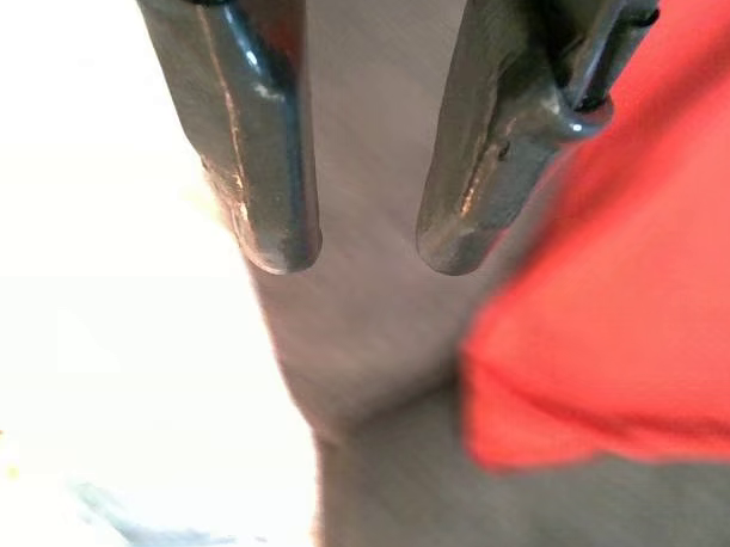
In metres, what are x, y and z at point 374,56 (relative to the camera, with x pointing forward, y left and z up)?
(0.220, -0.004, 0.101)

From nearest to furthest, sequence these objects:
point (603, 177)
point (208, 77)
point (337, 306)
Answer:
point (208, 77)
point (603, 177)
point (337, 306)

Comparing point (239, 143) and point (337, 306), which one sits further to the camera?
point (337, 306)

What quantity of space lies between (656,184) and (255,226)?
0.898 feet

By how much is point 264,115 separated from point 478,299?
33.4 centimetres

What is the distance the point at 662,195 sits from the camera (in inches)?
10.77

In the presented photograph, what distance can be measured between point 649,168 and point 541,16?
258mm

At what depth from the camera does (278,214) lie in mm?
71

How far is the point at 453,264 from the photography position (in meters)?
0.095

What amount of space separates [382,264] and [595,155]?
15.0cm

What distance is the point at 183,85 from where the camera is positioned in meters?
0.056

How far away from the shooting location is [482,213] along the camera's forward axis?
7.2cm

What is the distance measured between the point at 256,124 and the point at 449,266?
0.174ft

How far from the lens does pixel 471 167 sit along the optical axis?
67 millimetres

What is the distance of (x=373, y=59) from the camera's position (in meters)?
0.221

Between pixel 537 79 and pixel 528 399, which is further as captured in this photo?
pixel 528 399

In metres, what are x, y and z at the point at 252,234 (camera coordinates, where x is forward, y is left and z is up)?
(0.076, 0.018, 0.006)

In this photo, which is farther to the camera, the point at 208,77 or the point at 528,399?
the point at 528,399

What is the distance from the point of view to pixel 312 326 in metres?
0.385

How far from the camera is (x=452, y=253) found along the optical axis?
91mm

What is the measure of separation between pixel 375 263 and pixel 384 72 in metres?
0.130

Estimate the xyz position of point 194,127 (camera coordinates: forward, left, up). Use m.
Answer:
(0.059, 0.022, 0.018)

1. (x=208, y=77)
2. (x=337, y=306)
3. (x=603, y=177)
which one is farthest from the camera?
(x=337, y=306)
